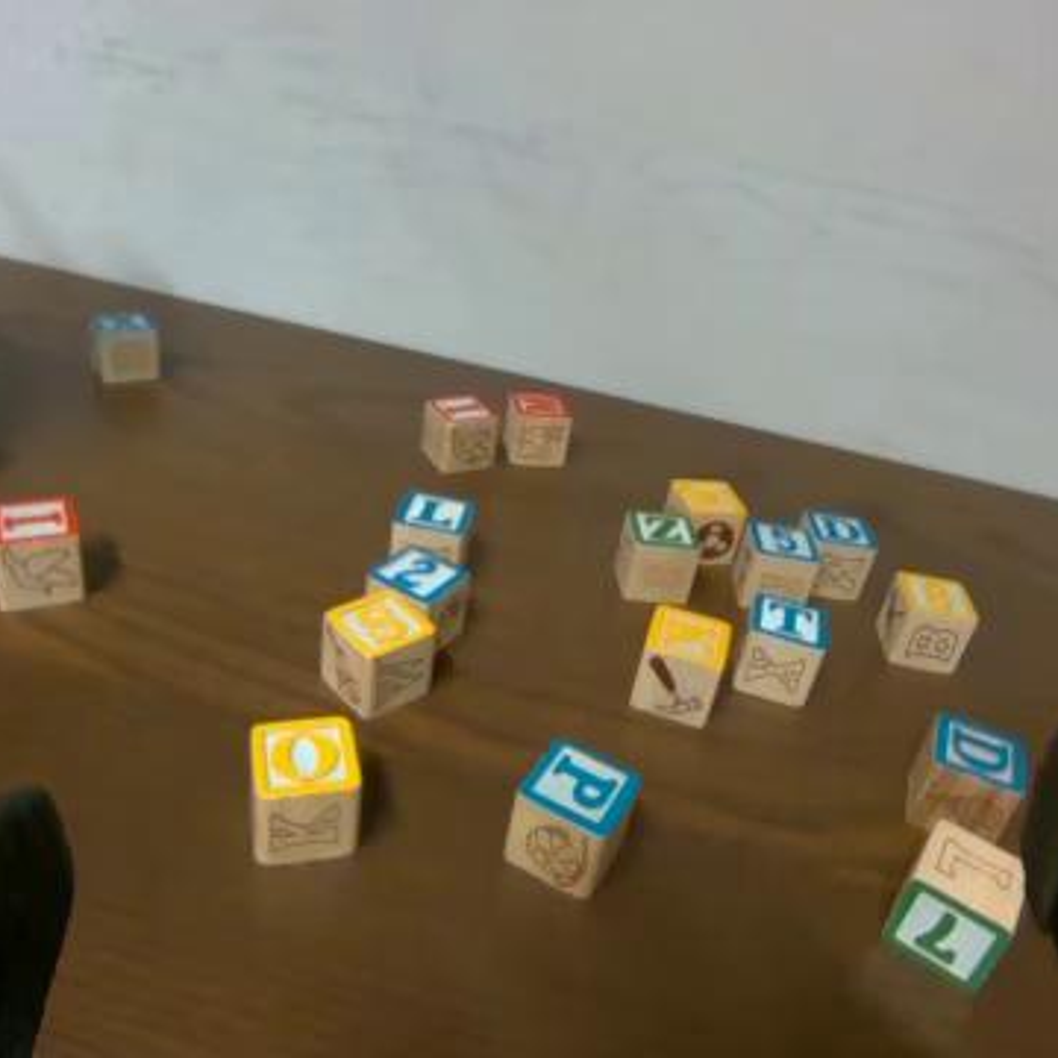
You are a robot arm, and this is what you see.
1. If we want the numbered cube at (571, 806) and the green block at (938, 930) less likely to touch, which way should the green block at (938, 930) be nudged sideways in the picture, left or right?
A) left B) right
B
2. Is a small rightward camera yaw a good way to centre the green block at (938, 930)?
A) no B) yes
B
